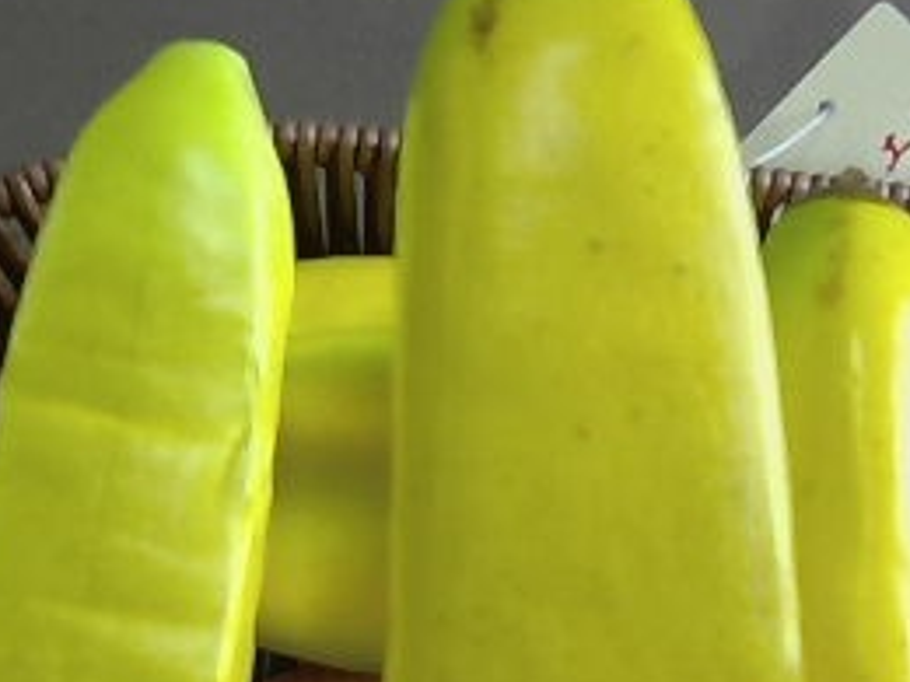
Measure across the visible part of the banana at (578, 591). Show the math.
Physical size ≈ 3.0 cm
Opposite edges: (393, 591), (789, 591)
Size in pixels = 789 - 393 = 396 px
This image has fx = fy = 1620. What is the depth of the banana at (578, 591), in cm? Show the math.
Depth = focal length · physical size / size in pixels = 1620 · 3.0 / 396 = 12.3 cm
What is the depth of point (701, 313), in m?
0.125
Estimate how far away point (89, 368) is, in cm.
19.3
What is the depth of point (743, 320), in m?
0.127
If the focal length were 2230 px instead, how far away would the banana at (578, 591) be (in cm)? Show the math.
Depth = focal length · physical size / size in pixels = 2230 · 3.0 / 396 = 16.9 cm
